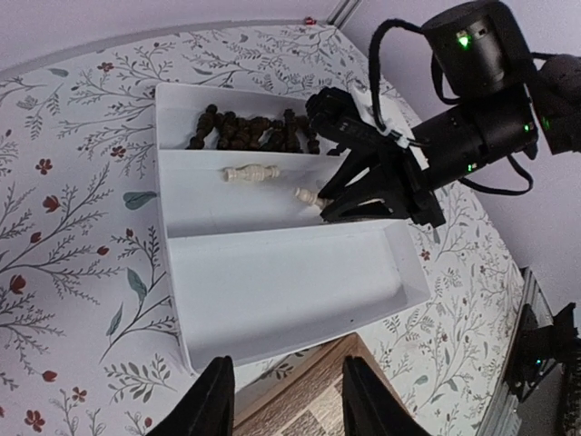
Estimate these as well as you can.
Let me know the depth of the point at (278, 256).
The estimated depth of the point at (278, 256) from the camera is 29.0 cm.
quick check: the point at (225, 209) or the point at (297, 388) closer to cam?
In the depth comparison of the point at (225, 209) and the point at (297, 388), the closer one is the point at (297, 388).
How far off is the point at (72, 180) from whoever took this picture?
In camera coordinates, the point at (72, 180) has a depth of 22.8 cm.
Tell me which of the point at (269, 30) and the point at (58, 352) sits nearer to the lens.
Between the point at (269, 30) and the point at (58, 352), the lens is nearest to the point at (58, 352).
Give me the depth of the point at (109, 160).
The z-distance from the camera to the point at (109, 160) is 25.2 cm.
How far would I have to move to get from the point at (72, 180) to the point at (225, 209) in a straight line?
The point at (72, 180) and the point at (225, 209) are 14.7 cm apart.
